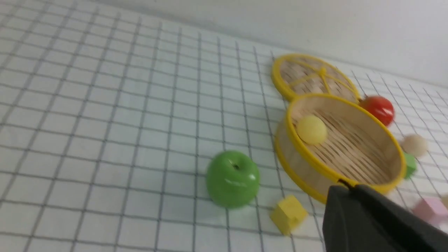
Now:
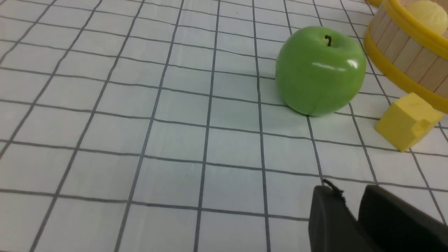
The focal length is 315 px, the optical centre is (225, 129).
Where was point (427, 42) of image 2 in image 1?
[306, 159]
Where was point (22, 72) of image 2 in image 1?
[32, 179]
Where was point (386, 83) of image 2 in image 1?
[284, 177]
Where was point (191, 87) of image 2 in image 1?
[150, 186]
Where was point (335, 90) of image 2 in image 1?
[240, 200]
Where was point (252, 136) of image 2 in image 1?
[188, 227]
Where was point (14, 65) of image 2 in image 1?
[25, 172]
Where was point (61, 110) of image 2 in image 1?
[61, 210]
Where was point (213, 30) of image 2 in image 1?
[167, 131]
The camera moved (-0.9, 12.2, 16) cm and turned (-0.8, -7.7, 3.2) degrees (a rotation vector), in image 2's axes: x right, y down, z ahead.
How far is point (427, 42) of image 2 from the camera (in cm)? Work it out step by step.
Match in image 1: (306, 159)
Lens distortion: small
With the camera's turn undone = (306, 159) rotated by (0.8, 7.7, -3.2) degrees = (354, 150)
Shift in y = 150 - 42 = 108 px
Pixels from centre = 150 - 129 = 21 px
Depth = (focal length · move down - pixels from centre · move ahead) / shift = (315 · 12.2 - 21 · 16) / 108 = (3843 - 336) / 108 = 3507 / 108 = 32.5 cm
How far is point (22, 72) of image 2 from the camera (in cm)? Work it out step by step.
Match in image 1: (32, 179)
Lens distortion: small
With the camera's turn undone = (32, 179) rotated by (0.8, 7.7, -3.2) degrees = (89, 180)
Shift in y = 180 - 72 = 108 px
Pixels from centre = 180 - 129 = 51 px
Depth = (focal length · move down - pixels from centre · move ahead) / shift = (315 · 12.2 - 51 · 16) / 108 = (3843 - 816) / 108 = 3027 / 108 = 28.0 cm
